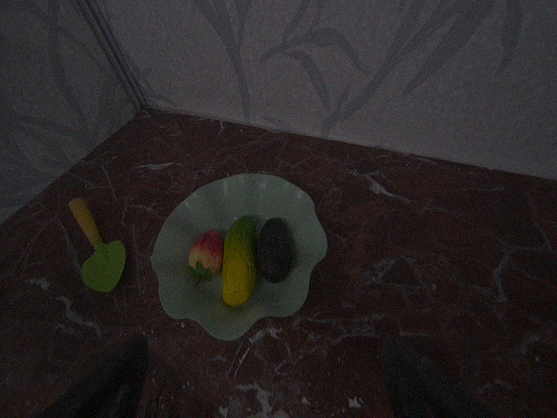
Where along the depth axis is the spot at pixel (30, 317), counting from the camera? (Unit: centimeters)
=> 32.8 cm
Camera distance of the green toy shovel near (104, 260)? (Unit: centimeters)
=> 37.1 cm
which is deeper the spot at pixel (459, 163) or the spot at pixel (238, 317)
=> the spot at pixel (459, 163)
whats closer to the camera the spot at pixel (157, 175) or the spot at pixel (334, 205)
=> the spot at pixel (334, 205)
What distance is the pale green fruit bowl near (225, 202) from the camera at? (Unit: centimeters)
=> 38.2 cm
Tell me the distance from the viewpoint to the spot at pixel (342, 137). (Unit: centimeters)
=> 53.3 cm
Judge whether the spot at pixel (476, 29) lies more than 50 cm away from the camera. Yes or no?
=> no
